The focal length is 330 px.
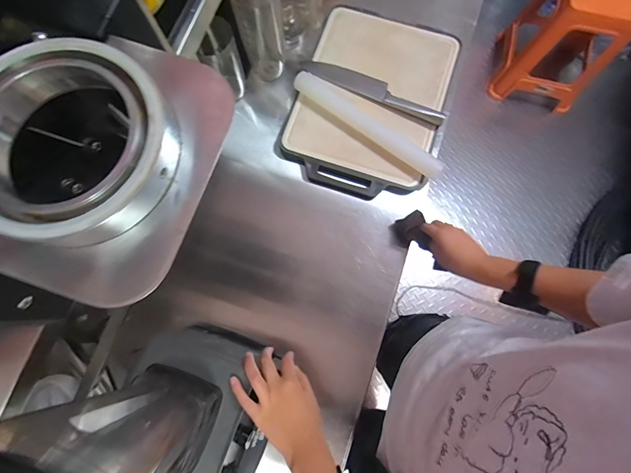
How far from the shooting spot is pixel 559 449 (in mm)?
234

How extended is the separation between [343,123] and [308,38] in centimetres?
27.7

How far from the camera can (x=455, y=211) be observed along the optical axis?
1.47 m

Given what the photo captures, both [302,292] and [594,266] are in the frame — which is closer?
[302,292]

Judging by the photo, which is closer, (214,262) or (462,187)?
(214,262)

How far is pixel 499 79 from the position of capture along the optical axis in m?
1.55

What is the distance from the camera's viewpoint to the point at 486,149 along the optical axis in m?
1.53

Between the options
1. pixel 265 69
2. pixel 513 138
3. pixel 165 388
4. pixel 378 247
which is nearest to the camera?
pixel 165 388

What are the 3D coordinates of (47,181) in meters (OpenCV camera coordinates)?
(-0.199, -0.041, 0.249)

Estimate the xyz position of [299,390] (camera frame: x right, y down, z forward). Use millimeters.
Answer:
(-23, 217, 473)

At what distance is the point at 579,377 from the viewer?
9.99 inches

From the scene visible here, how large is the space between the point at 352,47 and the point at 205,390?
2.438 ft

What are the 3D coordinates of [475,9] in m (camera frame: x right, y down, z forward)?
(0.420, -0.597, 0.879)

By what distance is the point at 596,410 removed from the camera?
0.22m

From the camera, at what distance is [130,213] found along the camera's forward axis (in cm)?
22.1

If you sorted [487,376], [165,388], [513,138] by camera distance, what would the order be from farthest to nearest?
[513,138]
[165,388]
[487,376]

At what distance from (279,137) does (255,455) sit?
1.897 ft

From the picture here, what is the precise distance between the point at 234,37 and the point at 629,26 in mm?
1400

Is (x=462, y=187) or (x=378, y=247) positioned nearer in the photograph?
(x=378, y=247)

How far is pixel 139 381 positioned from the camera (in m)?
0.42

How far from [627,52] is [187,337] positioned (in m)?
2.12

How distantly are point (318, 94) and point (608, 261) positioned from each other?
4.660 feet

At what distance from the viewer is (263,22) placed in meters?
0.62
